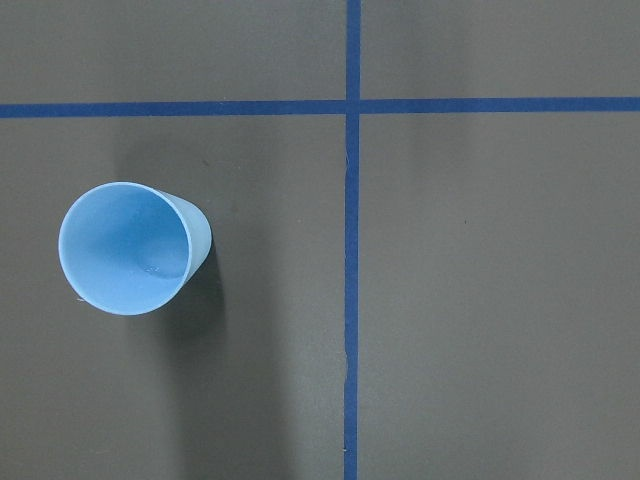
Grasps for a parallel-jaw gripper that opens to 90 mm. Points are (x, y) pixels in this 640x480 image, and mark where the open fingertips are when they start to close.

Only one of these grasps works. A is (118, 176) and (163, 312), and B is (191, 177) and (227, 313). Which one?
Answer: A

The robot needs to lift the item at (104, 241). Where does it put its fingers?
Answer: [[124, 175], [164, 312]]

